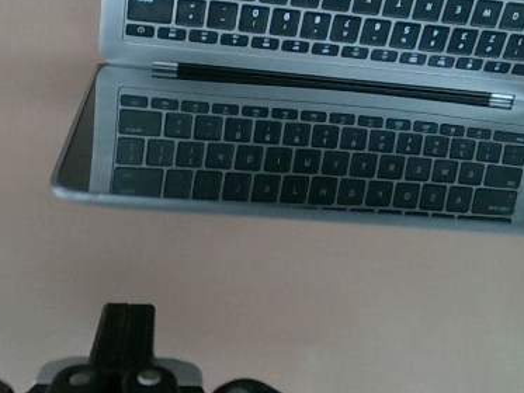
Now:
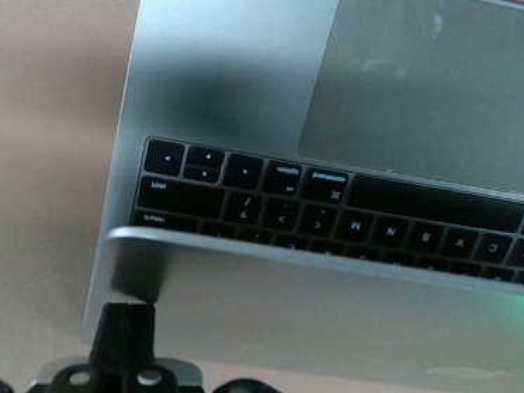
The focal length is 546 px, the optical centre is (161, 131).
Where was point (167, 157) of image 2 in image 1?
out of view
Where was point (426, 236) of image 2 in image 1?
out of view
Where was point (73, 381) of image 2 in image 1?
on the gripper
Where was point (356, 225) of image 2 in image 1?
out of view
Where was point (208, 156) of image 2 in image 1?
out of view
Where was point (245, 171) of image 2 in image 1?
out of view
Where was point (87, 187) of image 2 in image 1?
out of view
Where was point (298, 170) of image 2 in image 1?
out of view
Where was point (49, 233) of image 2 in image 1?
out of view
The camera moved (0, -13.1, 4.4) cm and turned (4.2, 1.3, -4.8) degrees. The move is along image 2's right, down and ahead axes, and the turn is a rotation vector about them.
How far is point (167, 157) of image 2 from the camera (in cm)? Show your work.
Same point in image 1: out of view, so can't triangulate
Estimated depth: about 25.4 cm
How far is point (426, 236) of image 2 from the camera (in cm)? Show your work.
Same point in image 1: out of view, so can't triangulate
Estimated depth: about 27.2 cm
